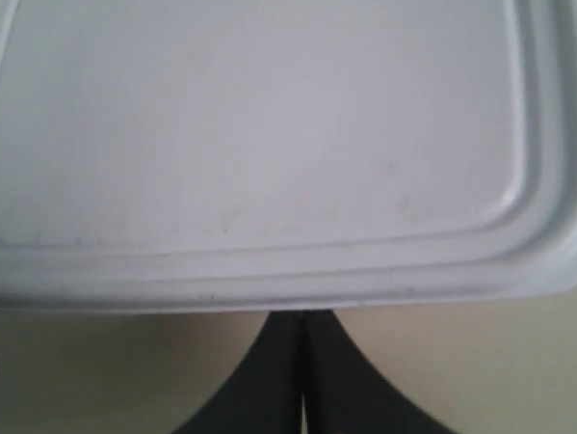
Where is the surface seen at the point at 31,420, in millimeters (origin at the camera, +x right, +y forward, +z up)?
(-110, 209, -87)

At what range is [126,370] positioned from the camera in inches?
7.87

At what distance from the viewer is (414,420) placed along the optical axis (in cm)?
6.7

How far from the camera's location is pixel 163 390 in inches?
7.58

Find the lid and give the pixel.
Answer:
(266,125)

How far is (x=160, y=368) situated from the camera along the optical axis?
19.5 cm

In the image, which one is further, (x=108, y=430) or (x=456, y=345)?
(x=108, y=430)

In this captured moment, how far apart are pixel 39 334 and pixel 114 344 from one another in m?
0.041

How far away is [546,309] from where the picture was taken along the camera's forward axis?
15.7 centimetres

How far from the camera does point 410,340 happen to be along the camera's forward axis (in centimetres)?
16.8

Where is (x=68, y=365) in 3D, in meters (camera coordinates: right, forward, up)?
(-0.095, 0.210, -0.064)

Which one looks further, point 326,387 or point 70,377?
point 70,377

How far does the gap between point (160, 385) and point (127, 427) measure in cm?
2.1

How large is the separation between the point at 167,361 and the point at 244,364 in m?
0.120

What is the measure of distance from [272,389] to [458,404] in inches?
4.10

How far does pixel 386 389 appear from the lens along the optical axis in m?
0.077

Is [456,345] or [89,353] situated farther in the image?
[89,353]

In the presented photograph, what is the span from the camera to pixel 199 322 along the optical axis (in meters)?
0.195
